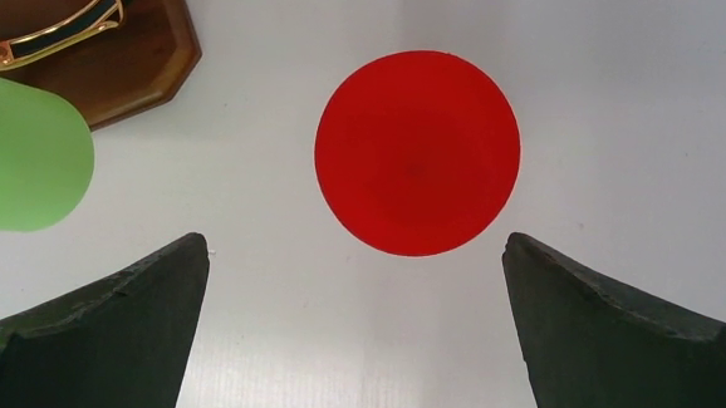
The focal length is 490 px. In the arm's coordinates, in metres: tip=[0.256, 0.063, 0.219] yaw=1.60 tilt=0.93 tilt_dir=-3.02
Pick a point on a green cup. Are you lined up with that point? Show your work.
Green cup: at (23, 141)
Spot straight below the gripper: (370, 231)
Error right in the image ≈ -0.168 m
Error up in the image ≈ 0.042 m
Image right, in the arm's axes = (cos(yaw), sin(yaw)) = (cos(1.60), sin(1.60)) = (-0.029, 1.000)
Image up, in the arm's axes = (-sin(yaw), cos(yaw)) = (-1.000, -0.029)
Move = error right × image right + error up × image up = -0.168 × (-0.029, 1.000) + 0.042 × (-1.000, -0.029) = (-0.037, -0.169) m
New position = tip + move = (0.256, 0.063) + (-0.037, -0.169) = (0.219, -0.106) m
Distance to move = √((-0.037)² + (-0.169)²) = 0.173 m
Lined up (within 0.02 m)? 0.173 ≥ 0.02, so no
